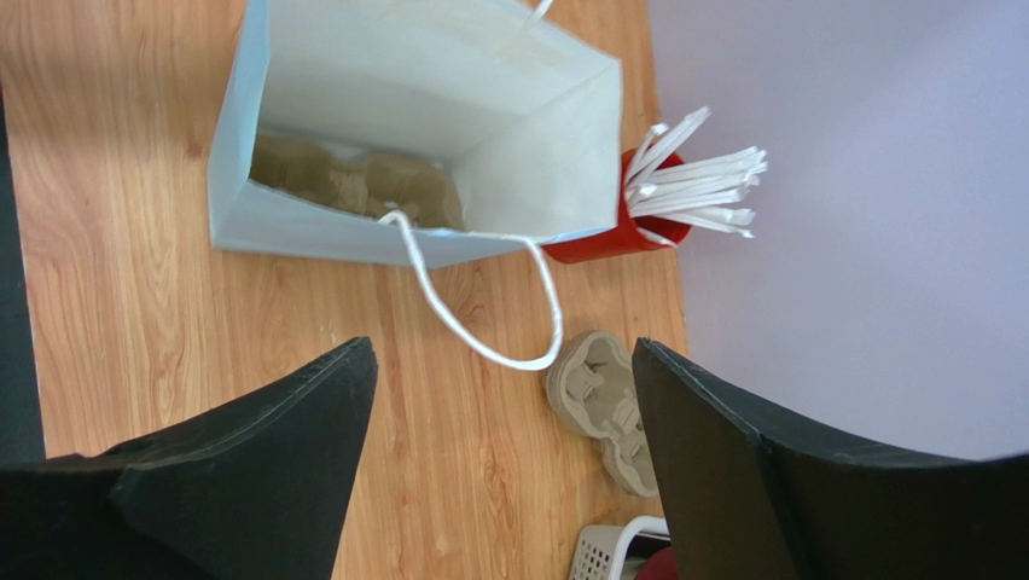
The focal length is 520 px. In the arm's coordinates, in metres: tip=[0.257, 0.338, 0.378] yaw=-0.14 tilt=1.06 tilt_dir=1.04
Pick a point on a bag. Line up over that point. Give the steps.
Bag: pixel (448, 81)
Spot straight below the gripper: (275, 328)
Gap right in the picture ≈ 0.088 m
Gap up in the picture ≈ 0.183 m
Picture right, in the arm's axes = (cos(yaw), sin(yaw)) = (cos(-0.14), sin(-0.14)) = (0.990, -0.140)
Picture up, in the arm's axes = (-sin(yaw), cos(yaw)) = (0.140, 0.990)
Move = gap right · picture right + gap up · picture up = 0.088 · (0.990, -0.140) + 0.183 · (0.140, 0.990) = (0.113, 0.169) m
Target = tip + move = (0.257, 0.338) + (0.113, 0.169) = (0.370, 0.507) m
Distance to move = √(0.113² + 0.169²) = 0.203 m
Already lined up (within 0.02 m)? 0.203 ≥ 0.02, so no
